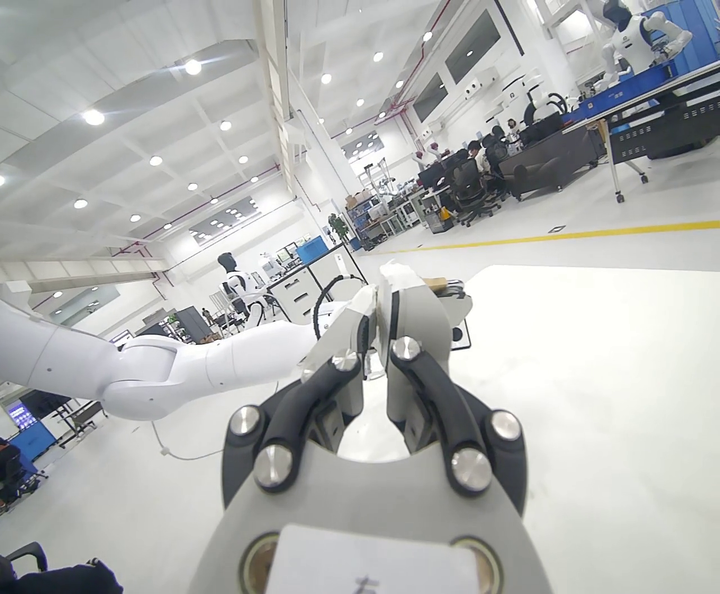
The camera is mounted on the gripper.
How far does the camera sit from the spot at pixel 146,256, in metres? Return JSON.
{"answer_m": 6.28}
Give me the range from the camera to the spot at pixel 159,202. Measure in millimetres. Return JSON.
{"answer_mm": 5357}
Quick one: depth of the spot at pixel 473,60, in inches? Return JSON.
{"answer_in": 236}
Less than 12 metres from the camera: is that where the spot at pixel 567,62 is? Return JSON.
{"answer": true}
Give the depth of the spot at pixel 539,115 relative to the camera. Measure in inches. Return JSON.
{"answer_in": 141}
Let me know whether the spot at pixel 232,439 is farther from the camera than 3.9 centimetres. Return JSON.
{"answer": true}
